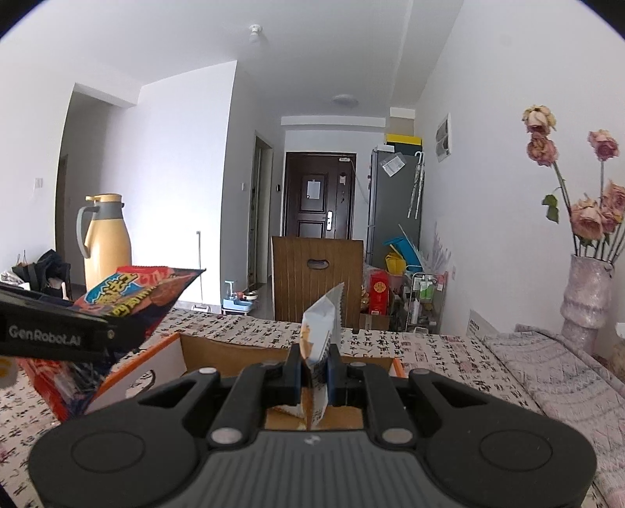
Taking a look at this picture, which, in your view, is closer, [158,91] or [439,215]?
[439,215]

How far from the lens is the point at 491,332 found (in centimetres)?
115.0

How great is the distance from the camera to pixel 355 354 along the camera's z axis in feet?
1.79

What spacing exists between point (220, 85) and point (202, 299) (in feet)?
7.57

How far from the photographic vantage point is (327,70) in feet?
8.51

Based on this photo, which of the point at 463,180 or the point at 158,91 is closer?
the point at 463,180

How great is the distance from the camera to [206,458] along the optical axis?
0.05 m

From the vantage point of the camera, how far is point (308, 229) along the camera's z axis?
15.796ft

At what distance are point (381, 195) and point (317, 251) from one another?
198.3 cm

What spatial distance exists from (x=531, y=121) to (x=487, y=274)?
1.02m

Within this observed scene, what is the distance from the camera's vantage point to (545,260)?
76.7cm

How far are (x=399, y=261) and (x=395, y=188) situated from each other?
0.84 meters

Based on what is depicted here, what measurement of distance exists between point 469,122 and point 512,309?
119.0 cm

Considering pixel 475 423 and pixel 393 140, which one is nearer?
pixel 475 423

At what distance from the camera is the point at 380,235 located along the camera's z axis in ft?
9.83

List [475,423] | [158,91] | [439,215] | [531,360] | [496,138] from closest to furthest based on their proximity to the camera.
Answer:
[475,423] → [531,360] → [496,138] → [439,215] → [158,91]

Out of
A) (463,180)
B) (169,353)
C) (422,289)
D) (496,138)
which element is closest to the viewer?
(169,353)

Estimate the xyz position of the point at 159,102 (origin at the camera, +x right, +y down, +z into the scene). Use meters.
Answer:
(-1.774, -2.060, 2.523)

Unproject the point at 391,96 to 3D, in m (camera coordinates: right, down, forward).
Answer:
(0.953, -2.272, 2.945)

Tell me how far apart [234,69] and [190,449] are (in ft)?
10.95

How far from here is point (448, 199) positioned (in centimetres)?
195.2

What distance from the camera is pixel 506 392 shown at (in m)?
0.38

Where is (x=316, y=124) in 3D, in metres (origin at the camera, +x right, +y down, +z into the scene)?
(0.040, -2.517, 4.147)
